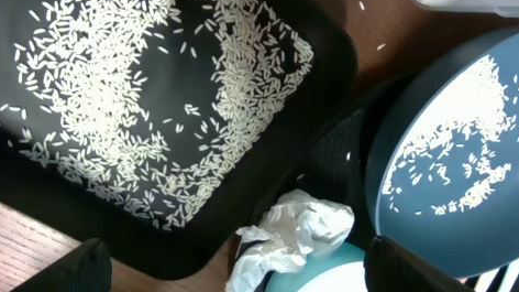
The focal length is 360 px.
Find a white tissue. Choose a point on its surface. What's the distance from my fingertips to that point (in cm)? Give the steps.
Where the fingertips would meet: at (235, 257), depth ≈ 9.5 cm
White tissue: at (304, 228), depth ≈ 24.0 cm
Ahead = object depth - fingertip depth = 24.0 - 9.5 = 14.5 cm
Right of the fingertips ≈ 4.4 cm
Down from the fingertips ≈ 3.2 cm
Straight-line distance = √(ahead² + right² + down²) = √(14.5² + 4.4² + 3.2²) = 15.5 cm
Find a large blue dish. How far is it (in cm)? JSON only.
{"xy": [472, 240], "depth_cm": 30.1}
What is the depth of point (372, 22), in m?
0.249
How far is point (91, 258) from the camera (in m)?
0.088
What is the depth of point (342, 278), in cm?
26.0
